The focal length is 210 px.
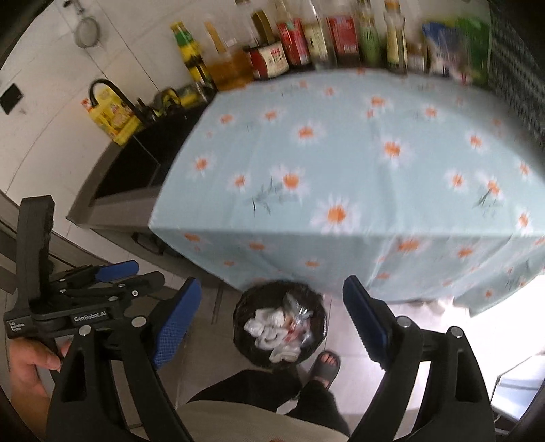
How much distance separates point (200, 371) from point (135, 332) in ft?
4.110

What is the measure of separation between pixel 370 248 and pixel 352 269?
9.5 cm

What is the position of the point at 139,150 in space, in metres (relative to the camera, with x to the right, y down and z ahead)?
(-0.503, -0.292, 0.653)

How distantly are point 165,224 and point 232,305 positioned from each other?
904 mm

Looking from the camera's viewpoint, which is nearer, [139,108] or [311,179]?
[311,179]

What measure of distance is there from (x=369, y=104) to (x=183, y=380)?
1.514 meters

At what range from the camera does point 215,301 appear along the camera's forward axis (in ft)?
3.695

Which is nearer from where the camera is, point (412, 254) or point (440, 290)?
point (412, 254)

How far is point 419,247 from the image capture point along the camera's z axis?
20.3cm

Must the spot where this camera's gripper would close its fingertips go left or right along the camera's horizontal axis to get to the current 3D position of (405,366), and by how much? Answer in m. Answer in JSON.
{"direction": "right", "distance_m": 0.045}

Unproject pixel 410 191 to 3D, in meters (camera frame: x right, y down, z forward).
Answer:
(0.165, -0.040, 0.203)

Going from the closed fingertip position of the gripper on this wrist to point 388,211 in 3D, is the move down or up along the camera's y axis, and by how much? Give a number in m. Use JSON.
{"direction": "up", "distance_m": 0.052}

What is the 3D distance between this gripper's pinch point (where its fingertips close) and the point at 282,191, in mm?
152

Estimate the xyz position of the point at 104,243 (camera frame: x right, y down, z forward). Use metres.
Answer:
(-0.639, 0.069, 0.623)

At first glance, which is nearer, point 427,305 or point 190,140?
point 190,140

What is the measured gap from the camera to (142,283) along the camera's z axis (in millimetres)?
155

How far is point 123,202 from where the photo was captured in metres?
0.389

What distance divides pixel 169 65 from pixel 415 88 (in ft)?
2.361

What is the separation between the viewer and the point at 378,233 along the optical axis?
198 mm

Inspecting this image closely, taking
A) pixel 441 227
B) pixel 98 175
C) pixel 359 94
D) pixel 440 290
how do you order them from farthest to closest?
1. pixel 98 175
2. pixel 440 290
3. pixel 359 94
4. pixel 441 227

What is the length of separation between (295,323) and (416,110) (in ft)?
1.891

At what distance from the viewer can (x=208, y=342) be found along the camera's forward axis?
3.364 feet

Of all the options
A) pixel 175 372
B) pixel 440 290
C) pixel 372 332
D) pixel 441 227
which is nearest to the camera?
pixel 372 332

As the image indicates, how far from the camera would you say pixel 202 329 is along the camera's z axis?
107.2cm

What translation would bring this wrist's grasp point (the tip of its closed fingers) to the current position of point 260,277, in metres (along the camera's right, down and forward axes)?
(-0.026, 0.098, 0.402)

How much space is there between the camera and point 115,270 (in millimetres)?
194

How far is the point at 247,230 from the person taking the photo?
0.821ft
